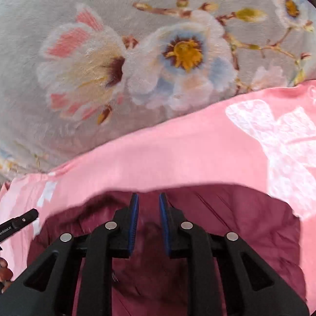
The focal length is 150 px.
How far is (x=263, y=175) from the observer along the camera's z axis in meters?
0.187

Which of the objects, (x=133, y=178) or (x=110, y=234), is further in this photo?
(x=133, y=178)

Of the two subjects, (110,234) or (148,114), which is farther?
(148,114)

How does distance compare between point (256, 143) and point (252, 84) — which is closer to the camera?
point (256, 143)

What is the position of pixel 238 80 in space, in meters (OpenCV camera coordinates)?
(0.174, -0.164, 0.255)

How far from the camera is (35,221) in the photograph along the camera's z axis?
30.0cm

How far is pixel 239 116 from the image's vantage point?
0.272 meters

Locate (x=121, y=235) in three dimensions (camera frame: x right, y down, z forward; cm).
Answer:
(-1.9, 4.2, 7.1)

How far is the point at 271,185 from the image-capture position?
0.172m

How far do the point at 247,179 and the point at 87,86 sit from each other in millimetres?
294

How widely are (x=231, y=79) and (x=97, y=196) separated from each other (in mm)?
331

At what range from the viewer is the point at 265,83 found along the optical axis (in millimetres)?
251

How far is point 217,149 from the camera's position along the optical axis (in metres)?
0.245

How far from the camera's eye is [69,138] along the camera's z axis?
0.305 m

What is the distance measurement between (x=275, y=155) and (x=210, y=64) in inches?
7.71

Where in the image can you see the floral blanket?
(14, 102)

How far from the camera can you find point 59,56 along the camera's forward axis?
0.147 m

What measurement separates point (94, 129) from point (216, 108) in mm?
275
